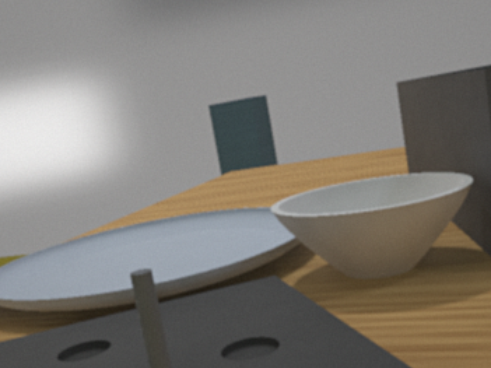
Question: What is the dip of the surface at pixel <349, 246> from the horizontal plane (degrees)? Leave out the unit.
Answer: 51

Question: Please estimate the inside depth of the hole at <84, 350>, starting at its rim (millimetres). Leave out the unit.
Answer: 4

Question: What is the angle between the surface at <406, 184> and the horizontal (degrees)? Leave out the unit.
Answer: 60

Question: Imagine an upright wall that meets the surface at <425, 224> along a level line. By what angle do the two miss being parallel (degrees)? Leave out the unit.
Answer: 37

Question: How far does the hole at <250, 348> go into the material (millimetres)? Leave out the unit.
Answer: 4

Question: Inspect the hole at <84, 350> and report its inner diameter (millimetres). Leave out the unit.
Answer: 26

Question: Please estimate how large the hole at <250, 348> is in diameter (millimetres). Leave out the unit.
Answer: 25

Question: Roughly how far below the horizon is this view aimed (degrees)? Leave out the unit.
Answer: 7

